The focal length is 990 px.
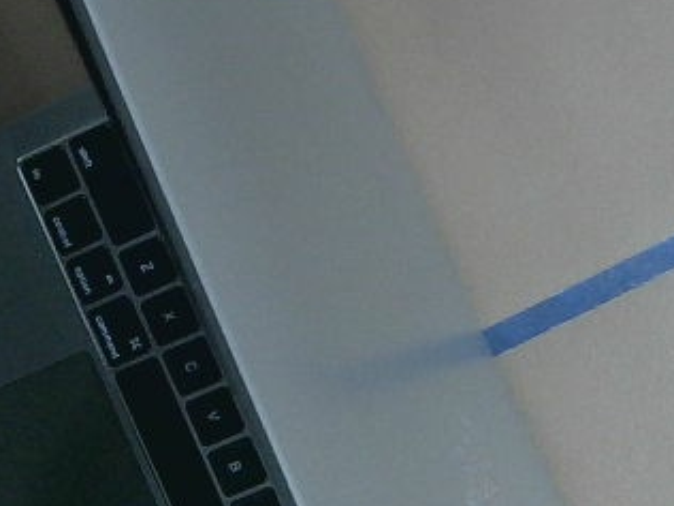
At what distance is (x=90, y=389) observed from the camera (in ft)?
1.119

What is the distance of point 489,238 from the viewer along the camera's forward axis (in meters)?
0.341

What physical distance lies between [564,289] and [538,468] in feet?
0.197

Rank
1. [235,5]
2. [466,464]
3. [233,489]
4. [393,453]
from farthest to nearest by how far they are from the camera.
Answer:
[233,489]
[466,464]
[235,5]
[393,453]

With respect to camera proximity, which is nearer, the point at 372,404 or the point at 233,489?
the point at 372,404

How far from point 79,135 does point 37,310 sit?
0.064 metres

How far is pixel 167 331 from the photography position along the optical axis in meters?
0.326

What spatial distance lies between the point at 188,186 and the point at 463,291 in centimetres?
20.5

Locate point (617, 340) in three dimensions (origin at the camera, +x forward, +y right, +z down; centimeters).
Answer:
(34.2, 9.4, 2.9)

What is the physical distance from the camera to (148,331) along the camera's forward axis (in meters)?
0.328

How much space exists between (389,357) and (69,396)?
16.9cm

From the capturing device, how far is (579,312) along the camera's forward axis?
1.121 feet

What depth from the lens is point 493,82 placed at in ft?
1.109

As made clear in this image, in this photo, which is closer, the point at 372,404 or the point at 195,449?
the point at 372,404

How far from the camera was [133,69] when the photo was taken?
140 millimetres

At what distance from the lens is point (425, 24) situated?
33.8 cm

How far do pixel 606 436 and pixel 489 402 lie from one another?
68mm

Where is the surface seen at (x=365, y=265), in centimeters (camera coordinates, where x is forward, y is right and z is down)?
(22.4, 0.6, 0.3)

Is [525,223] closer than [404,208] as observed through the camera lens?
No

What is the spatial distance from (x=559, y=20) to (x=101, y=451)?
0.214 m

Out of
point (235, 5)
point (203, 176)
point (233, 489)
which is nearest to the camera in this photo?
point (203, 176)

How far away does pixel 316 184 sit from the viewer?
21.2 centimetres

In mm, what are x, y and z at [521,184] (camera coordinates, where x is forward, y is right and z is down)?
(340, 62, -23)
